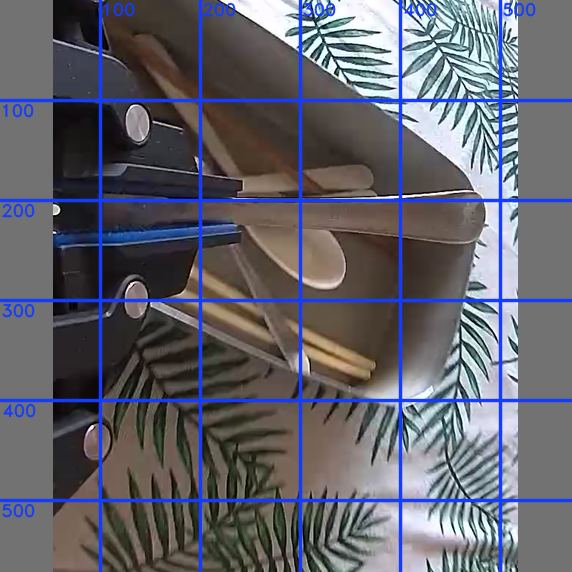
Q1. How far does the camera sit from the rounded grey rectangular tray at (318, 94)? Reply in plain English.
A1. 20 centimeters or so.

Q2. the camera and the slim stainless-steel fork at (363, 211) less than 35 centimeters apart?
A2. yes

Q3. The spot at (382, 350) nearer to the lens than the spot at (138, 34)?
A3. no

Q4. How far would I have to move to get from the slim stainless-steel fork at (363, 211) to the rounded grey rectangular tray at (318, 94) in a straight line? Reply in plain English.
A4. About 8 centimeters, straight-line.

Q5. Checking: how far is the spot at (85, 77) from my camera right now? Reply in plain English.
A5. It's roughly 7 centimeters from the lens.

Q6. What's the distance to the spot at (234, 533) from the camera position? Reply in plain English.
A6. Depth: 20 centimeters.

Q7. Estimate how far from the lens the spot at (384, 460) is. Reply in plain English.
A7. That's 24 centimeters.

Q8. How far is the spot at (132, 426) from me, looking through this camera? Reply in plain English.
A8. Depth: 19 centimeters.

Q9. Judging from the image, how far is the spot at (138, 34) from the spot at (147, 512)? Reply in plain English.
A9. Around 22 centimeters.

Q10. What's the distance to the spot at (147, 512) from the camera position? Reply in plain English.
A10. 19 centimeters or so.

